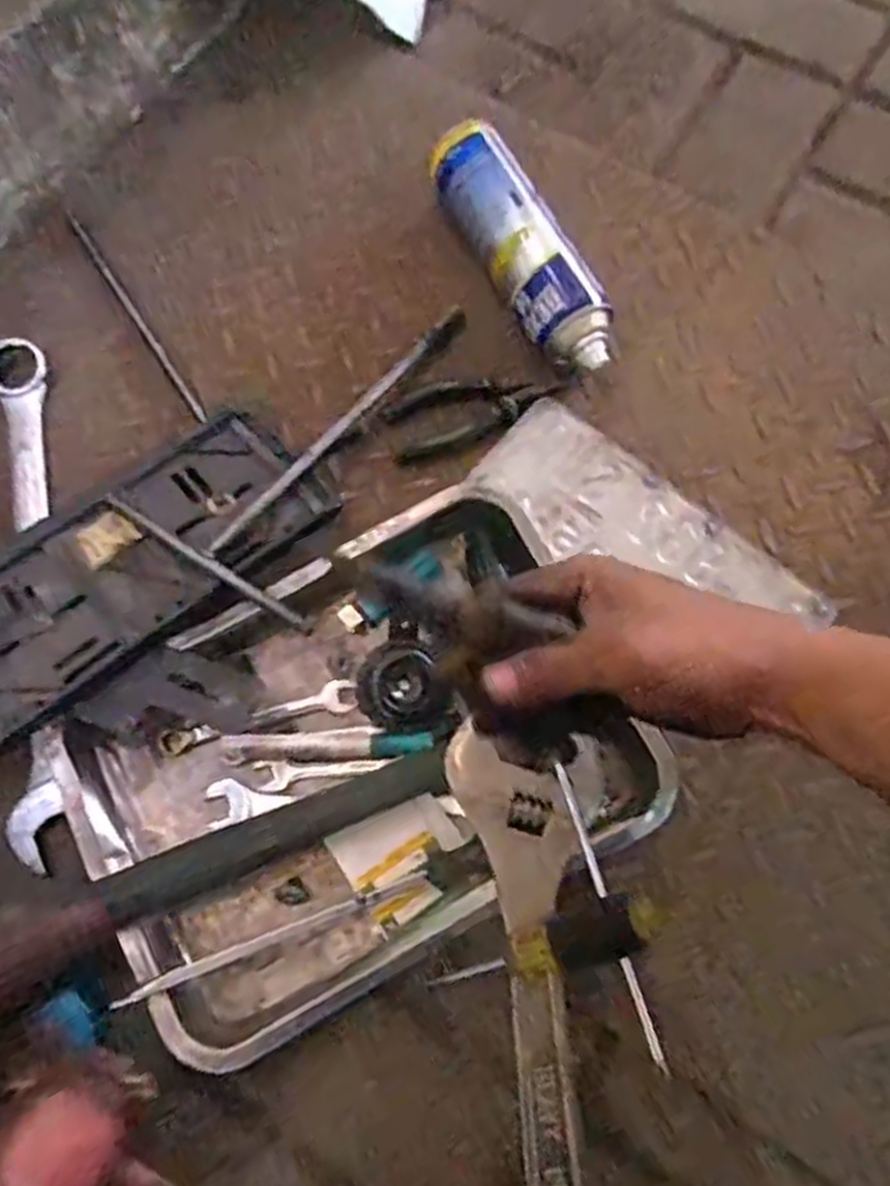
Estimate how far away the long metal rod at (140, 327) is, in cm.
67.5
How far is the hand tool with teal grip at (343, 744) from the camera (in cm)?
56.1
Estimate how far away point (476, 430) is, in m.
0.64
